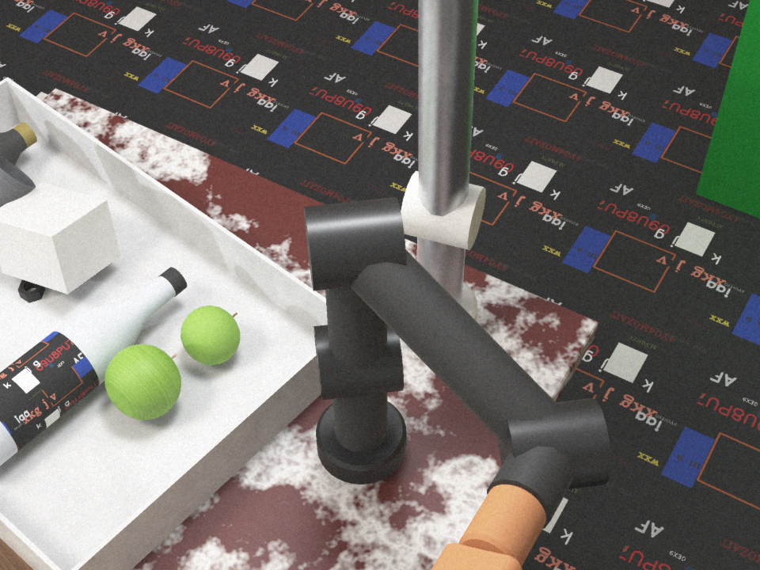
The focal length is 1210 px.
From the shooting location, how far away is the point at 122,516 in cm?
123.5

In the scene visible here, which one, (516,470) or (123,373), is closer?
(516,470)

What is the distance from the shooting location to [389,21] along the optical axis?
106.01 inches

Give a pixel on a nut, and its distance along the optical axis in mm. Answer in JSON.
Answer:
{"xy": [30, 294], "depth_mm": 1402}

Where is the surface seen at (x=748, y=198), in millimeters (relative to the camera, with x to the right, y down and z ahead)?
(694, -163, 2285)

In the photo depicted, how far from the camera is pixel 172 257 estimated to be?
57.24 inches

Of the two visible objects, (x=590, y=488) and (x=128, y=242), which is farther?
(x=590, y=488)

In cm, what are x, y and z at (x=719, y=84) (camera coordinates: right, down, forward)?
(71.4, -42.2, 255.2)

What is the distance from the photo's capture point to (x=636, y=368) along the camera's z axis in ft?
6.865

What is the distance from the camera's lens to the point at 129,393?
1.252 m

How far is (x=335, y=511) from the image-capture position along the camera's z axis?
124.1cm

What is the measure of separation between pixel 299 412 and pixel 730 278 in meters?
1.171

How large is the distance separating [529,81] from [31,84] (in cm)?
105.5

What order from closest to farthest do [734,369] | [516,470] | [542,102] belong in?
[516,470]
[734,369]
[542,102]

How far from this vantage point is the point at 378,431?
1227 mm

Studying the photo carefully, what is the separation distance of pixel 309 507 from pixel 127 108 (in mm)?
1480

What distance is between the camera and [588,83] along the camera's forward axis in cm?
255.7

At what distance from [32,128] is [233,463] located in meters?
0.597
